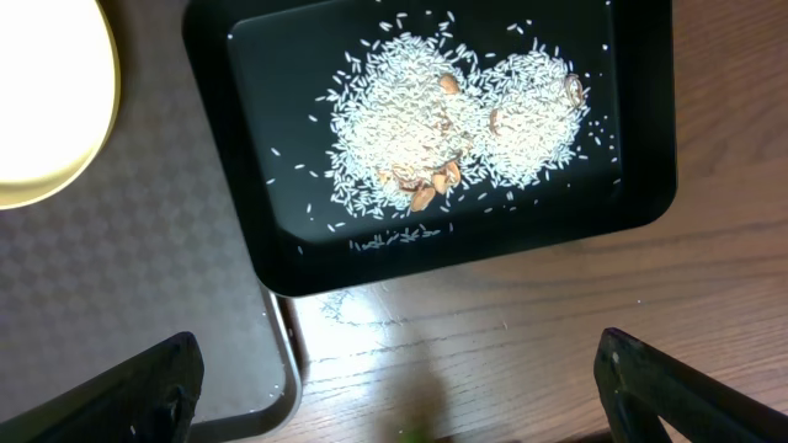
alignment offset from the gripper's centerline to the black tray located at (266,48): left: 81mm, then up: 65mm
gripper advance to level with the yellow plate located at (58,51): 198mm
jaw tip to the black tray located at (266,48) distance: 232mm
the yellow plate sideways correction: left: 211mm
